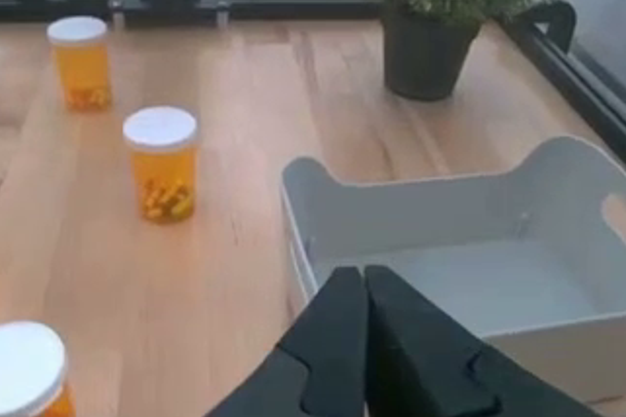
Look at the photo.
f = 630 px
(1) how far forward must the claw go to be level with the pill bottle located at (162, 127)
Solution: 29.2 centimetres
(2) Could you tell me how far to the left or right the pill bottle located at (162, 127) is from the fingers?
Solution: 9.0 centimetres left
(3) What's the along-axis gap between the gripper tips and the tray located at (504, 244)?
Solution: 28.6 centimetres
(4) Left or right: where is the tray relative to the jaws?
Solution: right
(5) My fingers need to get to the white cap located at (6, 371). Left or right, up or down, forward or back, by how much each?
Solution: 12.4 centimetres left; 9.4 centimetres down; 11.6 centimetres forward
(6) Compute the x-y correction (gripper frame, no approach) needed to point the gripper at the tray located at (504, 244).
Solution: 13.1 centimetres right; 11.4 centimetres down
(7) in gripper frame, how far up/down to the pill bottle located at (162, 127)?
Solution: 3.7 centimetres down
